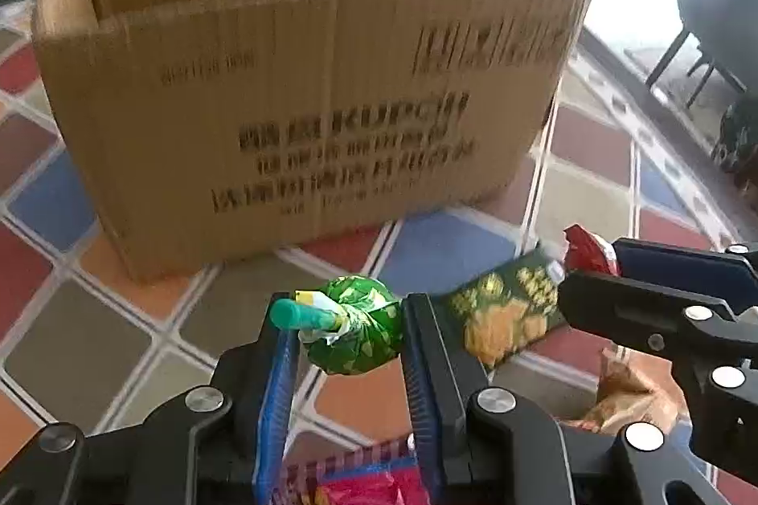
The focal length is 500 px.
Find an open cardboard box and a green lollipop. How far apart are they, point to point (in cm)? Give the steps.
Open cardboard box: at (307, 87), depth ~ 17.9 cm
Green lollipop: at (359, 332), depth ~ 10.9 cm
Offset across the image ~ 7.1 cm
Depth offset = 17.9 - 10.9 = 7.0 cm
Straight-line distance = sqrt(offset across the image**2 + depth offset**2) = sqrt(7.1**2 + 7.0**2) = 10.0 cm
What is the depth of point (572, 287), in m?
0.135
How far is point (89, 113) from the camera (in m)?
0.151
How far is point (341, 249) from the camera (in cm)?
26.8
